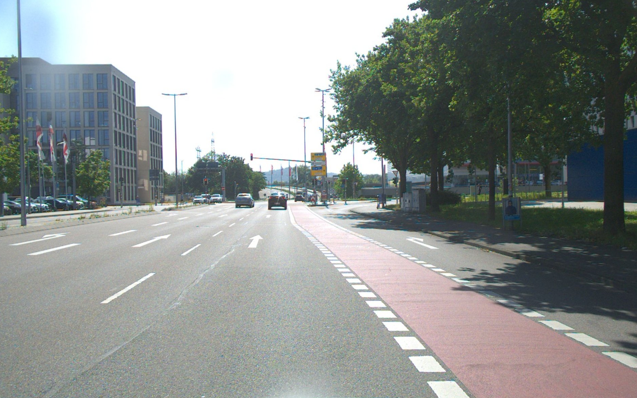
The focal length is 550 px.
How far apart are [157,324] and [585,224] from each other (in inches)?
754

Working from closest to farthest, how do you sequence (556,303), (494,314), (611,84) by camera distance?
(494,314) → (556,303) → (611,84)

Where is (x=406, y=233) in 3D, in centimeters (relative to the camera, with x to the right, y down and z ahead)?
(361, 134, 2230)

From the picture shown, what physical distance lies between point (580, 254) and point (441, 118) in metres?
18.5

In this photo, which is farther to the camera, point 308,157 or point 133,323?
point 308,157

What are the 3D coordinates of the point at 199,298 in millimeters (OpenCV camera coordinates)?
(-1766, 1409, 8133)

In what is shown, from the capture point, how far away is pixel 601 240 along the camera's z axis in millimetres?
15931

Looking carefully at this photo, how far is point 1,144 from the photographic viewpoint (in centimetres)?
3870

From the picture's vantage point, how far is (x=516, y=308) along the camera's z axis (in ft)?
24.6

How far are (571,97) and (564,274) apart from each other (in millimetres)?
8798

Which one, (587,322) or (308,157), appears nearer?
(587,322)

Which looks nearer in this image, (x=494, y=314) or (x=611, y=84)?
(x=494, y=314)

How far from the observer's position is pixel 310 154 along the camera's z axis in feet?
229

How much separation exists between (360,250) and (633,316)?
28.2 ft

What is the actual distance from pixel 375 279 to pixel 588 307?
3.59m

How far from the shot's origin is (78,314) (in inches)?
274

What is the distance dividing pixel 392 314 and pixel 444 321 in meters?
0.71

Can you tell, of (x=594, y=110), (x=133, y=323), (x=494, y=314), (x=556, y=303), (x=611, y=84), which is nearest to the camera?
(x=133, y=323)

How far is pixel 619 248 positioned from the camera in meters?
14.3

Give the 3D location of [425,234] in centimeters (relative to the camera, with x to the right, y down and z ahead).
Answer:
(422, 135, 2135)

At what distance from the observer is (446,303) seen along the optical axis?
7778mm

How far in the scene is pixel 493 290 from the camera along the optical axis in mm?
8917

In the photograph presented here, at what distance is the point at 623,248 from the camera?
1420 centimetres
